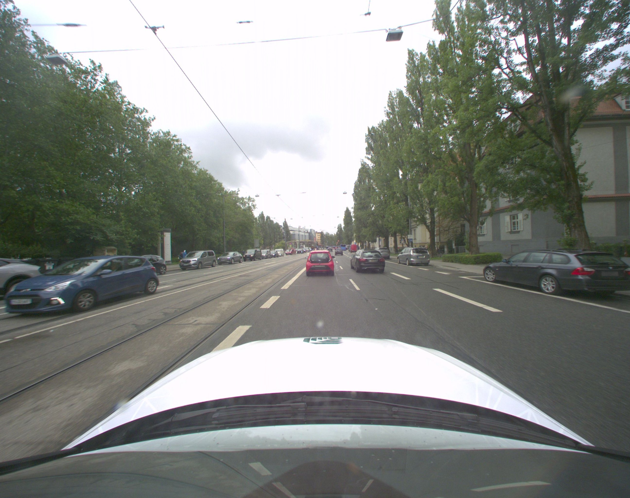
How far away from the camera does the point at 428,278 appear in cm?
1173

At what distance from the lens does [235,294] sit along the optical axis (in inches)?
317

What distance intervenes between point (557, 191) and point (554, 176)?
830mm

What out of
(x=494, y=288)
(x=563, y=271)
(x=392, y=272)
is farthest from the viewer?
(x=392, y=272)

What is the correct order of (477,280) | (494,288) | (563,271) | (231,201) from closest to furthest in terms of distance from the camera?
(563,271) → (494,288) → (477,280) → (231,201)

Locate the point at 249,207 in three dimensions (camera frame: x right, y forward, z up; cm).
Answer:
(-2163, 7327, 1229)

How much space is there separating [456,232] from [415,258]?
96.1 feet

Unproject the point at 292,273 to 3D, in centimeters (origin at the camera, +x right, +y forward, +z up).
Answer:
(-167, 1473, -162)

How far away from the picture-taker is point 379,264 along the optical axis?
1391 centimetres

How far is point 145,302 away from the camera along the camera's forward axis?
7164 millimetres

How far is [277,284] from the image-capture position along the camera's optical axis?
1062cm

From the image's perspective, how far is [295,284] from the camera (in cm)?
1023

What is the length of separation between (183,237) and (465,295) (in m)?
53.4

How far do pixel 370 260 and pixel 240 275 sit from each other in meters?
7.97

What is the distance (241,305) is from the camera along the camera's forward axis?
6.55 meters

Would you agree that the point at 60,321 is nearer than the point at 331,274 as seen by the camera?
Yes

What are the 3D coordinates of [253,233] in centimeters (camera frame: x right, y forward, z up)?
(-1985, 7125, 413)

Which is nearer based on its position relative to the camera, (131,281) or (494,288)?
(131,281)

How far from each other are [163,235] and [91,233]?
28.6 feet

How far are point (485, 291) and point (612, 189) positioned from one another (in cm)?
2402

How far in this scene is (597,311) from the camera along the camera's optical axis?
17.9ft

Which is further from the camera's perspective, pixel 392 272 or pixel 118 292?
pixel 392 272

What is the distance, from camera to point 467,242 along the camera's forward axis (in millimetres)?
20583
